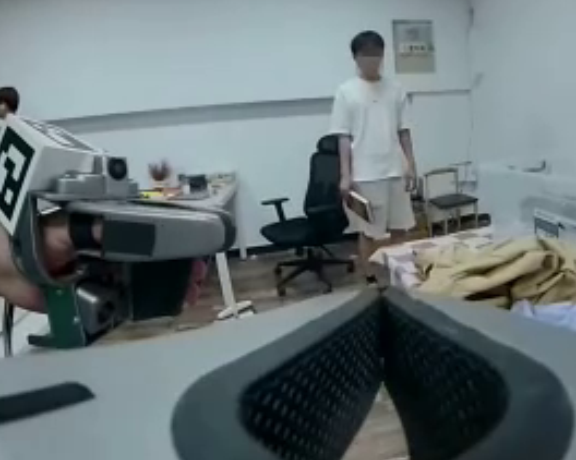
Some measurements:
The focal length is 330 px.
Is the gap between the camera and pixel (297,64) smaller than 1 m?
Nope.
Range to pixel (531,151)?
That's 2.23 m.
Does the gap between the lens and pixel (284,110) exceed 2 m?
Yep.
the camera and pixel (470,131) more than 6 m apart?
Nope.
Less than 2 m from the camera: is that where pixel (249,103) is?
Nope.
